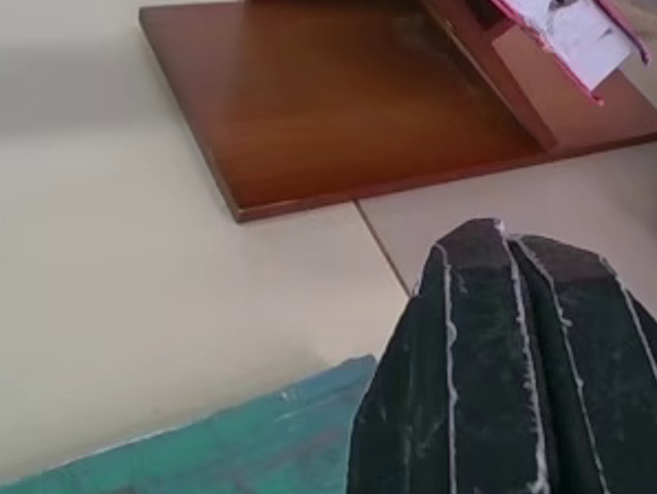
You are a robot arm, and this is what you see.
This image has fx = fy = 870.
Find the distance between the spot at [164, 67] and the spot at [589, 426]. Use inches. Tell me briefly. Around 17.0 inches.
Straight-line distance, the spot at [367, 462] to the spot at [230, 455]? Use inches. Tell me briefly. ~10.3 inches
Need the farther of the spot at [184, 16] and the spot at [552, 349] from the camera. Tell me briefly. Probably the spot at [184, 16].
